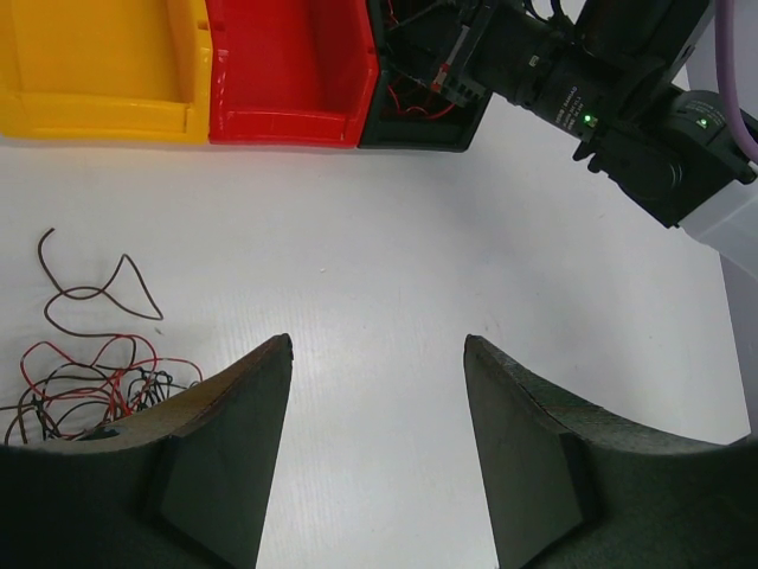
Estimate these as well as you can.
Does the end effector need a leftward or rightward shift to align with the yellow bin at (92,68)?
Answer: Left.
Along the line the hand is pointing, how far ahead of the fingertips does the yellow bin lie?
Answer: 24.5 cm.
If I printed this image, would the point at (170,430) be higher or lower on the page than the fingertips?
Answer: Lower.
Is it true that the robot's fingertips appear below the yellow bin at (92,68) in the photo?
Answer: Yes.
